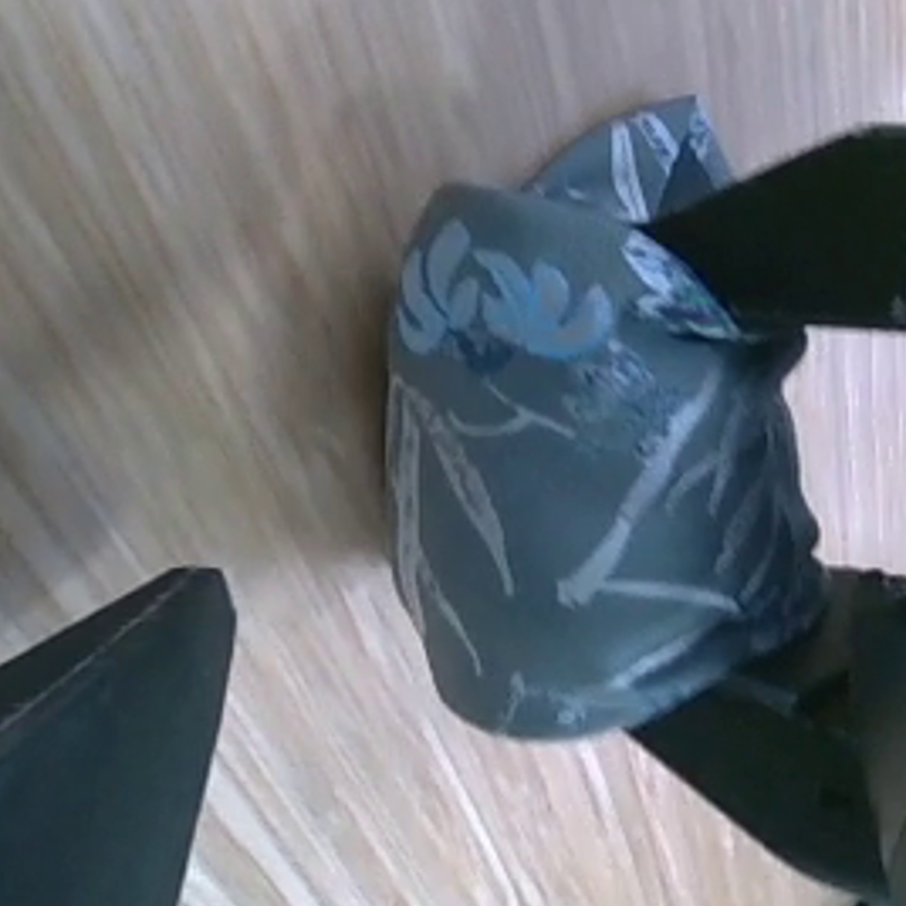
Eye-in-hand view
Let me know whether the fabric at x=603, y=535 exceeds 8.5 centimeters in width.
no
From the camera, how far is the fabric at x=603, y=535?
approx. 15.6 centimeters
